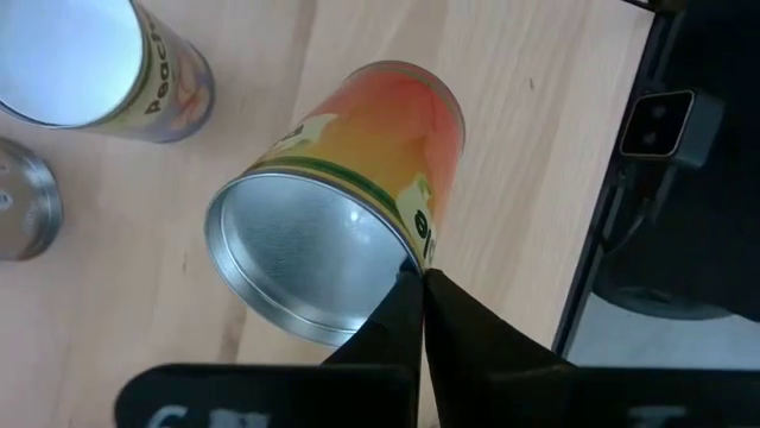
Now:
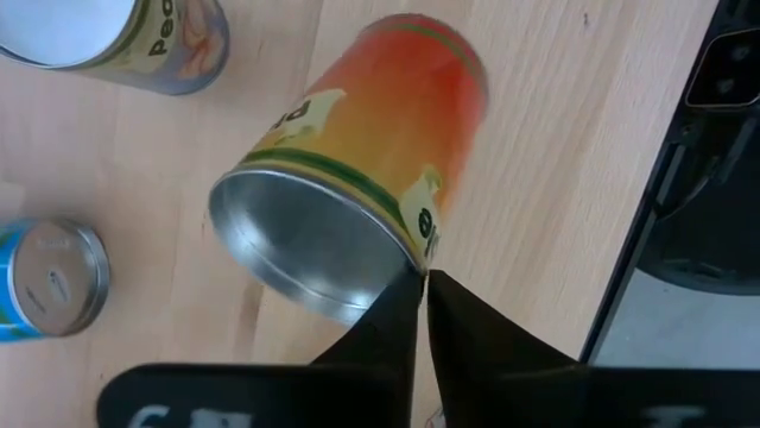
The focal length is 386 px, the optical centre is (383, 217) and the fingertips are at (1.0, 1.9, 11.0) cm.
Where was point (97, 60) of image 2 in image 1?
[103, 120]
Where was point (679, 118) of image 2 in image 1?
[616, 163]
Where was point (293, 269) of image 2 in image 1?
[281, 294]
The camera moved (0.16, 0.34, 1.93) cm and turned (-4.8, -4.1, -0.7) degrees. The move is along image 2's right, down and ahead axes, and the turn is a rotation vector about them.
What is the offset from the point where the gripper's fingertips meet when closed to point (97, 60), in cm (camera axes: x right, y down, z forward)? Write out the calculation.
Same point in image 1: (103, 120)
Lens distortion: small
With the camera's turn undone = (103, 120) rotated by (4.8, 4.1, 0.7) degrees = (138, 87)
Disparity in x = 138 - 97 = 41 px
Pixels from centre = 138 - 383 = -245 px
Depth = (focal length * move right - pixels from centre * move ahead) / disparity = (386 * 0.16 - (-245) * 1.93) / 41 = (61.76 - (-472.85)) / 41 = 534.61 / 41 = 13.0 cm
Right of the camera ~ -9.8 cm
Down from the camera ~ -5.4 cm
From the fingertips = (right, down, depth) - fingertips = (-9.8, -5.4, 13.0) - (1.0, 1.9, 11.0) = (-10.8, -7.3, 2.0) cm
Would the fingertips close on that exact spot? no
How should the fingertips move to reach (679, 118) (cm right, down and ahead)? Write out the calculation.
Same point in image 1: (616, 163)
Lens distortion: small, but there's too little parallax to triangulate reliably
Depth by eye ~ 25.0 cm
Right of the camera ~ 19.5 cm
Down from the camera ~ -6.5 cm
From the fingertips = (right, down, depth) - fingertips = (19.5, -6.5, 25.0) - (1.0, 1.9, 11.0) = (18.5, -8.4, 14.0) cm
Would the fingertips close on that exact spot? no
